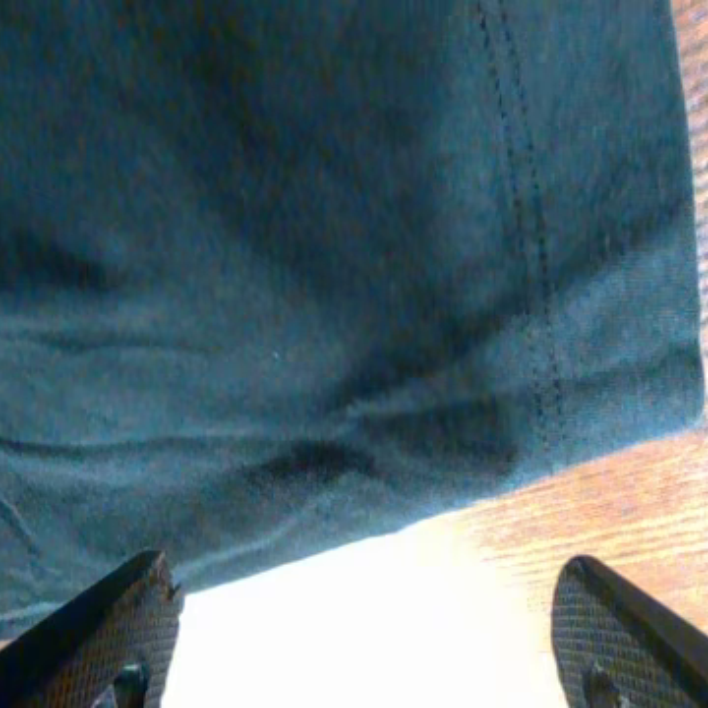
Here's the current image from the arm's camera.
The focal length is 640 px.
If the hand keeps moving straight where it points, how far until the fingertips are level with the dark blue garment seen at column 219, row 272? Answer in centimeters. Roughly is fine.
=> 5 centimeters.
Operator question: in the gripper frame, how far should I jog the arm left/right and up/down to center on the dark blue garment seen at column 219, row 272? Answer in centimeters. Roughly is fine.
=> Left: 3 centimeters, then up: 3 centimeters.
